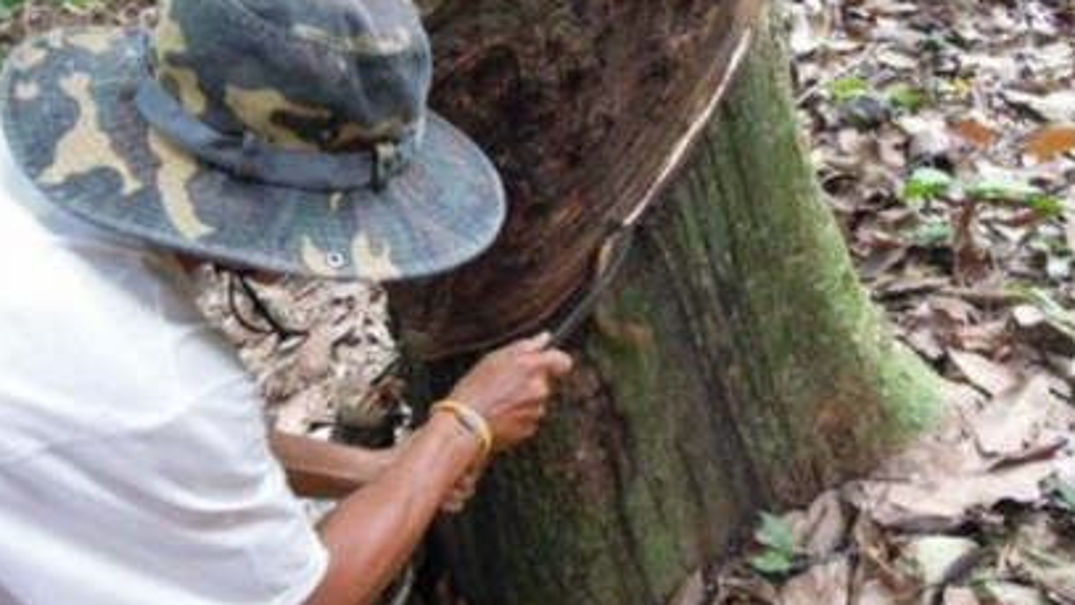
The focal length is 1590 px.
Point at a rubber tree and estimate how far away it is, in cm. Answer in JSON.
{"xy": [603, 109], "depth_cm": 128.9}
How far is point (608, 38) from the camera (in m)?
1.267
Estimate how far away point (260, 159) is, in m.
1.121
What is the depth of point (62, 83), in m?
1.195
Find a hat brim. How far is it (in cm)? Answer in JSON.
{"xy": [220, 207], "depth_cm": 111.3}
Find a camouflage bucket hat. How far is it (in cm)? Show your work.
Location: (257, 122)
Endpoints: (3, 75), (489, 165)
Apparent size = √((489 - 3)² + (165 - 75)²) = 494 px
Physical size ≈ 35.0 cm
Distance = focal length · physical size / apparent size = 1590 · 35.0 / 494 = 112.7 cm
